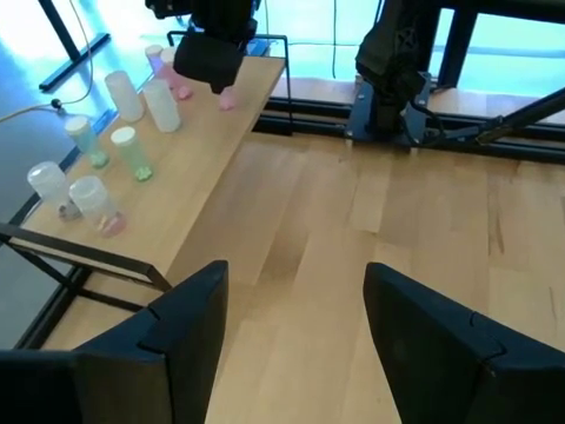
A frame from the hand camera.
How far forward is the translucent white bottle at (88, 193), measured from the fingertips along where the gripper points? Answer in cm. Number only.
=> 25.3
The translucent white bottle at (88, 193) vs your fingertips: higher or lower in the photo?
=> higher
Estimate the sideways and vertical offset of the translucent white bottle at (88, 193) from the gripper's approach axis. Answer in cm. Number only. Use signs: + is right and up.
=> (-17.9, -4.9)
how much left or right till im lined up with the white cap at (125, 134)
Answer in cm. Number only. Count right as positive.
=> -16.1
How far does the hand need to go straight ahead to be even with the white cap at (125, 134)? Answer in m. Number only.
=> 0.318
